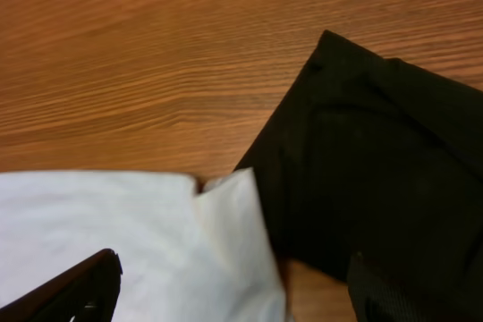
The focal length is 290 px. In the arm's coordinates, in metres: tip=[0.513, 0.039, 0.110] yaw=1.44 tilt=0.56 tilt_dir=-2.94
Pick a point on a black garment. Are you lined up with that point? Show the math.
Black garment: at (384, 156)
Going straight down, the gripper lands at: (266, 224)
Gap right in the image: about 0.076 m
Gap up in the image: about 0.045 m
Image right, in the arm's axes = (cos(yaw), sin(yaw)) = (cos(1.44), sin(1.44)) = (0.130, 0.991)
Image up, in the arm's axes = (-sin(yaw), cos(yaw)) = (-0.991, 0.130)
Move = gap right * image right + gap up * image up = 0.076 * (0.130, 0.991) + 0.045 * (-0.991, 0.130) = (-0.035, 0.081) m
Goal = tip + move = (0.513, 0.039) + (-0.035, 0.081) = (0.478, 0.120) m
Length of the move = sqrt((-0.035)^2 + 0.081^2) = 0.088 m
Lined up (within 0.02 m)? 0.088 >= 0.02, so no
